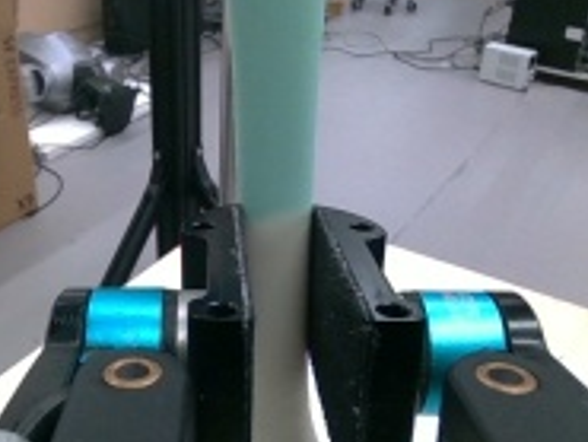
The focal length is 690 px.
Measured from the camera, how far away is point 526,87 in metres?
3.128

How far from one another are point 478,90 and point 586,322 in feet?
8.579

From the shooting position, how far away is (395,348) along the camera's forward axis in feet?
0.253

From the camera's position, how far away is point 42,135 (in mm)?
2304

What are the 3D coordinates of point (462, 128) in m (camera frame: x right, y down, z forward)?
(0.621, -0.344, 2.692)

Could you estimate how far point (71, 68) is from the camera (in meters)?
2.393

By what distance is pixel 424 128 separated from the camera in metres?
2.676

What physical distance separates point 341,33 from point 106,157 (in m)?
1.908

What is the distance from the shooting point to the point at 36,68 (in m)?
2.356

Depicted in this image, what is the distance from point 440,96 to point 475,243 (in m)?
1.165

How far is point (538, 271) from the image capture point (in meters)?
1.871

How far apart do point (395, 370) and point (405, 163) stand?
235.2 cm

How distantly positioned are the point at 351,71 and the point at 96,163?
1429 millimetres

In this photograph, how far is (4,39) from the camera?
164.4 centimetres

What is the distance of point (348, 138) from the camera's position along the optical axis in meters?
2.567

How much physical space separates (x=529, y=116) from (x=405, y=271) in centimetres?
238.1

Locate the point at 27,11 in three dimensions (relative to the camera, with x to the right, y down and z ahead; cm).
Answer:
(-116.1, -91.3, 289.5)

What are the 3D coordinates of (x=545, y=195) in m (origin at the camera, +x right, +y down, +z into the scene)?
(0.768, -0.077, 2.248)
